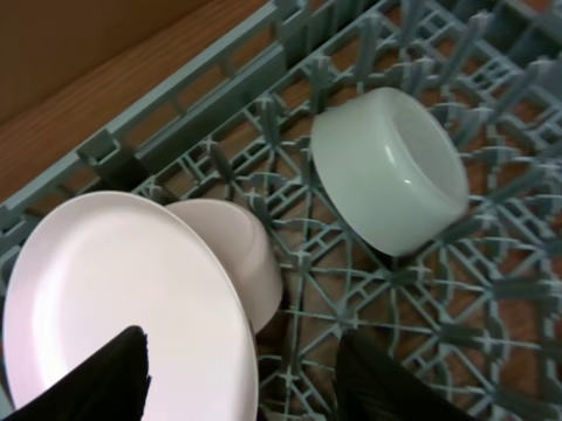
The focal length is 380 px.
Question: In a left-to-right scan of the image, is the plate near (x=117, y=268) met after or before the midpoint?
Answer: before

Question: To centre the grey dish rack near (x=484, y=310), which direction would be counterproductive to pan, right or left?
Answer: left

